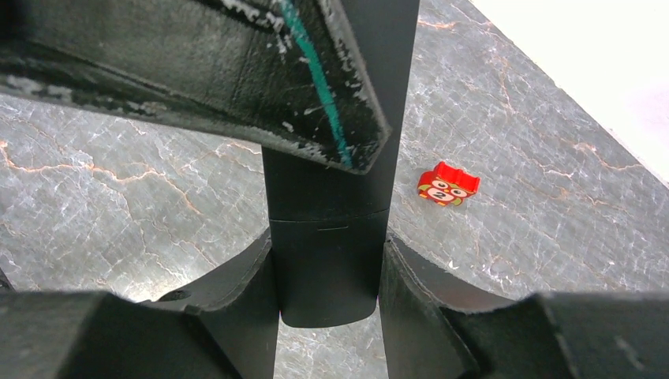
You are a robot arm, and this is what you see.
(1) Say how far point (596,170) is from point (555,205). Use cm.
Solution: 9.5 cm
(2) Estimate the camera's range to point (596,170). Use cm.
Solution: 47.9 cm
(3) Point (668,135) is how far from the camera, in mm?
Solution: 476 mm
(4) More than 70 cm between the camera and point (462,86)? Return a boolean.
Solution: False
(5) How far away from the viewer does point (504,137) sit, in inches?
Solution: 18.6 in
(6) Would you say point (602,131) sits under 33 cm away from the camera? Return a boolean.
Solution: False
